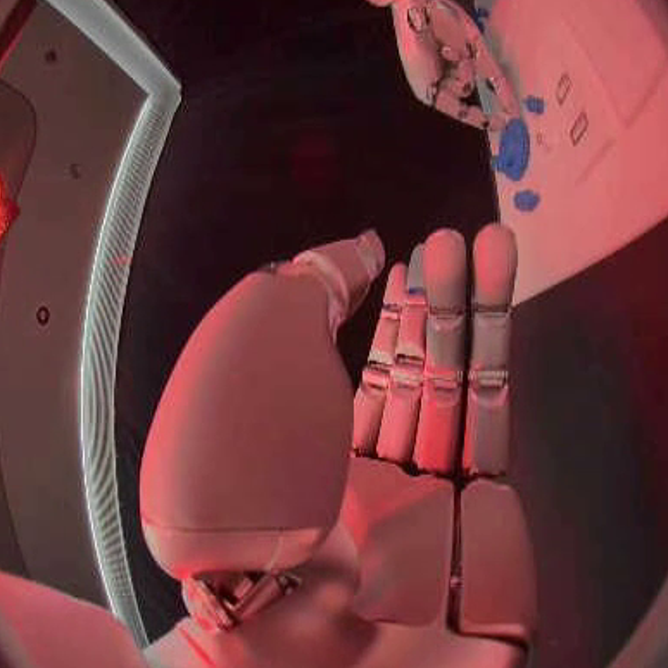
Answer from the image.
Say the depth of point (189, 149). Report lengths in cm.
107.1

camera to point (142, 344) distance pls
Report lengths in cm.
103.3

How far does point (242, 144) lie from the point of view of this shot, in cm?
90.1

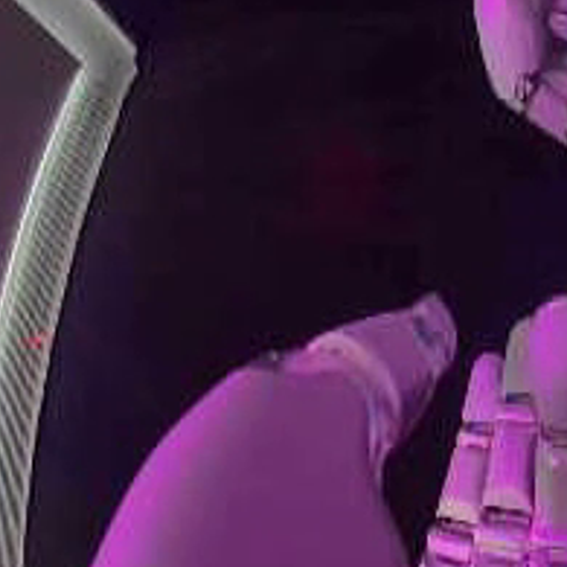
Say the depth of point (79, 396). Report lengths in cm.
127.4

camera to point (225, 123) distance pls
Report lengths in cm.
126.9

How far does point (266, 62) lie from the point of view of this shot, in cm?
127.3

